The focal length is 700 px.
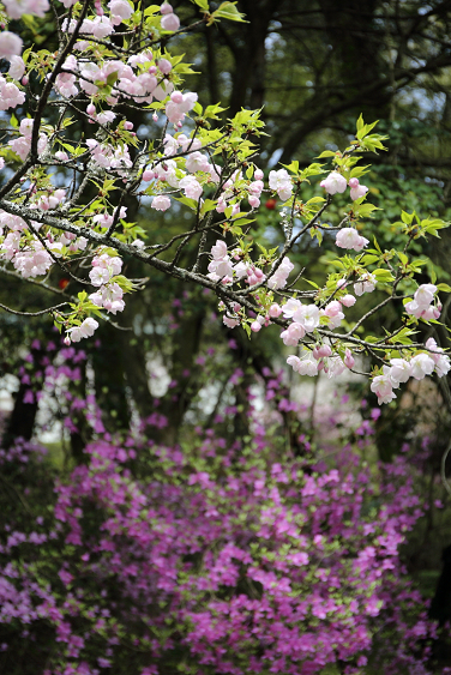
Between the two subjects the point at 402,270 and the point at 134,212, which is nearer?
the point at 402,270

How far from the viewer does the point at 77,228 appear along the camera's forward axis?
7.82ft

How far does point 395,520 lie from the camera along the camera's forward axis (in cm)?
530

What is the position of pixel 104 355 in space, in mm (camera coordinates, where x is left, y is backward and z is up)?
(1206, -7018, -180)

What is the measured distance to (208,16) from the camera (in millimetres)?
1821

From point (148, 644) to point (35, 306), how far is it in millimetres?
3231

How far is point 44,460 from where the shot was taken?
692 cm

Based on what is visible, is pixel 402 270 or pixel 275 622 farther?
pixel 275 622

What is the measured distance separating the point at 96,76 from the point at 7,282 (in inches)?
191

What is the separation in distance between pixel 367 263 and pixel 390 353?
1.02 ft

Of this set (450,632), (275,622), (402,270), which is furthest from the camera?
(450,632)

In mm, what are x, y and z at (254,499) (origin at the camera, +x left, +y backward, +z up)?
(-227, -5444, -1252)

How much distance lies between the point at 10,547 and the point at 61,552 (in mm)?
553

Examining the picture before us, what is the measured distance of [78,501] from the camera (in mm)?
5853

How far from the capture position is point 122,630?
18.4ft

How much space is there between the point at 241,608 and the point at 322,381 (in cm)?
967

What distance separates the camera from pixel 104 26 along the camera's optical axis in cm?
217

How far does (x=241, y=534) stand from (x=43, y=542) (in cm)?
168

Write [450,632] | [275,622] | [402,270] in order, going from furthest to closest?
[450,632] → [275,622] → [402,270]

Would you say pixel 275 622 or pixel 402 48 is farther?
pixel 402 48

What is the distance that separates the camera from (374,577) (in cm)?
523

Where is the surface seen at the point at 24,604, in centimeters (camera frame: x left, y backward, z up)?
(154, -538, -205)

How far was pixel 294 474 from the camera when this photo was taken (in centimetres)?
536
